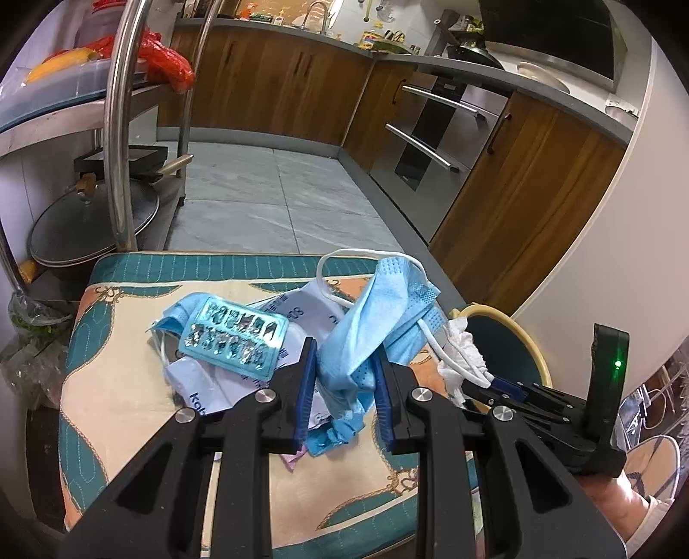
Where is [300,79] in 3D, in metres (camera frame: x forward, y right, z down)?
(1.183, -0.235, -1.171)

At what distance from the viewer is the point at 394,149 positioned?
1084 mm

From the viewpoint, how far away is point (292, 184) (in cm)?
117.0

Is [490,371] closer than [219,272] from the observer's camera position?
No

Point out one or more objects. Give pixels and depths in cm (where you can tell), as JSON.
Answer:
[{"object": "bin", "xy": [523, 333], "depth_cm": 44.8}, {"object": "blister pack", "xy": [233, 340], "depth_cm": 22.6}, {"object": "tissue", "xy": [468, 350], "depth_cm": 23.5}, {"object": "patterned cushion", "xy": [112, 387]}, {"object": "blue face mask", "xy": [379, 310], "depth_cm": 11.0}]

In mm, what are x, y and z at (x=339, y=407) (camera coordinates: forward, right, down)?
(111, -1, 57)

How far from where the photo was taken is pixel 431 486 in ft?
0.14

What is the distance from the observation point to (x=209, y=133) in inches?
49.33

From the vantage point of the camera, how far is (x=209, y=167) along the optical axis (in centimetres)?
106.8

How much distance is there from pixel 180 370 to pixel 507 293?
2.387ft

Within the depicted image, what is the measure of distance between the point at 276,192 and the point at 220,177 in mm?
272

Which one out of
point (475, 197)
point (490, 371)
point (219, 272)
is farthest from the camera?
point (475, 197)

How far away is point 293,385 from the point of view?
0.09m

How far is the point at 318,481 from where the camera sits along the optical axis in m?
0.20

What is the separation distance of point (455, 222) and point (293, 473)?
2.668 feet

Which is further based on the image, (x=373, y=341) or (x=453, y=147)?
(x=453, y=147)

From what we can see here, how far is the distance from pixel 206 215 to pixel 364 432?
0.84 m

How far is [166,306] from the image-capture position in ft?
0.93
